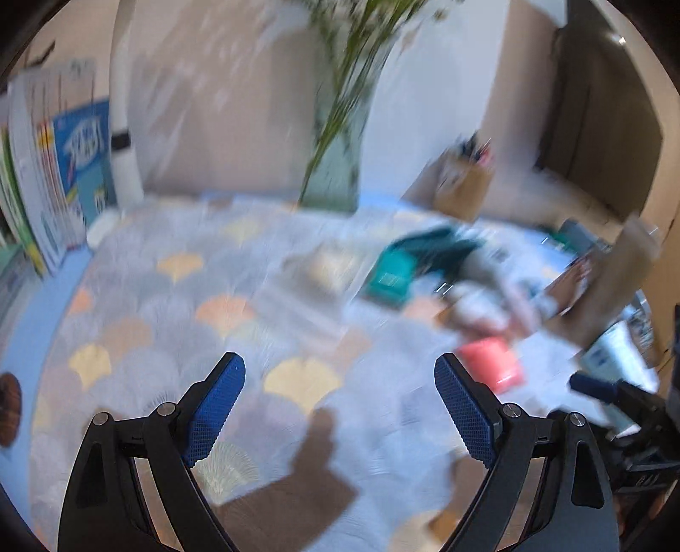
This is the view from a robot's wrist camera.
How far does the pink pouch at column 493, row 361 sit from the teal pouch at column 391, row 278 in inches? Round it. 5 inches
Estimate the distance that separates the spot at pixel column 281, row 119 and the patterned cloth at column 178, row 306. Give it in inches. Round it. 12 inches
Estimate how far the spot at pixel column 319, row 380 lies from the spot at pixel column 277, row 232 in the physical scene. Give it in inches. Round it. 8 inches
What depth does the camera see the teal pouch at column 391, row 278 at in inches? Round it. 10 inches
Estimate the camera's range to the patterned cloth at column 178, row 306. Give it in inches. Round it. 8 inches
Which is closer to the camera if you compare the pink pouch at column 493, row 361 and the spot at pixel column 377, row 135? The pink pouch at column 493, row 361
